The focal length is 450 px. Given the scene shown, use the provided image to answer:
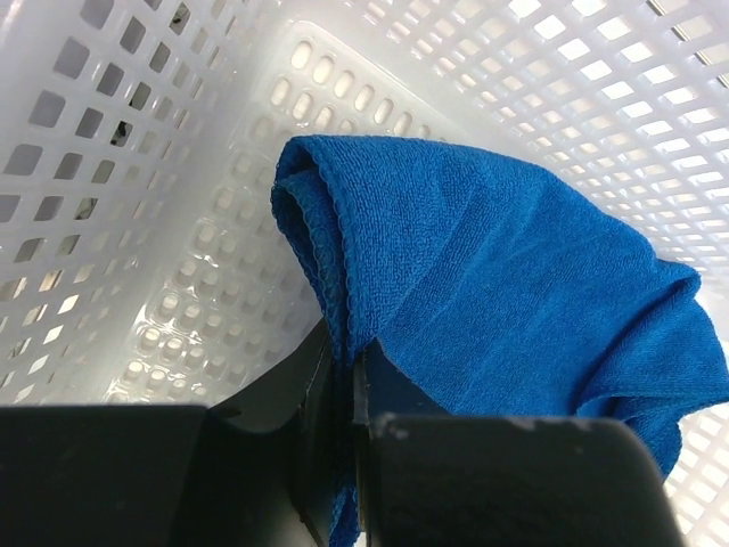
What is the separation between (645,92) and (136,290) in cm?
19.1

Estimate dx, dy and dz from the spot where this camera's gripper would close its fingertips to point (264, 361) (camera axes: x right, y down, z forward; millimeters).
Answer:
(-38, 20, 50)

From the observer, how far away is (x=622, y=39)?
125 mm

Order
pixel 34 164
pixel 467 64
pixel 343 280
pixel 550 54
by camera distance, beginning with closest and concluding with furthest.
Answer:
pixel 34 164
pixel 343 280
pixel 550 54
pixel 467 64

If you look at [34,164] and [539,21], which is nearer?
[34,164]

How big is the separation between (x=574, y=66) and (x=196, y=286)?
15.9 centimetres

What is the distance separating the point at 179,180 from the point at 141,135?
0.046 meters

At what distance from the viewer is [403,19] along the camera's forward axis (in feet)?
0.508

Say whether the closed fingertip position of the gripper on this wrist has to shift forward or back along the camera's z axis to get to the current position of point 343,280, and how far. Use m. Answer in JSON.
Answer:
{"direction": "back", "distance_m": 0.032}

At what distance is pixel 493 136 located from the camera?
19.4 cm

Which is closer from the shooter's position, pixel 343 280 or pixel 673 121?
pixel 343 280

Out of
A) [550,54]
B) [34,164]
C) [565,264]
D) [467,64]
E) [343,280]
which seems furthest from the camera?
[565,264]

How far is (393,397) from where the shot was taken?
0.271 ft

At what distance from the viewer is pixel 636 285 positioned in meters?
0.210

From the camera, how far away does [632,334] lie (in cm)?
21.7

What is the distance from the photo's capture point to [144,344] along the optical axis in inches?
7.28

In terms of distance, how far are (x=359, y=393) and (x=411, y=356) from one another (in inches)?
4.00

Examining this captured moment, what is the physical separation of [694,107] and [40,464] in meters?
0.175

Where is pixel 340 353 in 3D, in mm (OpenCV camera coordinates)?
(-6, 19, 114)

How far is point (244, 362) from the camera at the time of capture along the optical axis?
198 millimetres

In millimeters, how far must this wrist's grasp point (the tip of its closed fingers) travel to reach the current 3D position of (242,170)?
78

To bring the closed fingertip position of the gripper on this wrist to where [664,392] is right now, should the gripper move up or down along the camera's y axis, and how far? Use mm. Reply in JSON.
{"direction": "down", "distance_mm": 37}

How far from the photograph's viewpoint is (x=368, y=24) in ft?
0.537

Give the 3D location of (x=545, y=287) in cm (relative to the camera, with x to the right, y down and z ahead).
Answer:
(8.2, 0.4, 19.9)

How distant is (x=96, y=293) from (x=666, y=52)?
187 millimetres

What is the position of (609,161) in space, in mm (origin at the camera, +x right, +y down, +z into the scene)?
(99, -47, 177)

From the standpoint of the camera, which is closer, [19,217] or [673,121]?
[19,217]
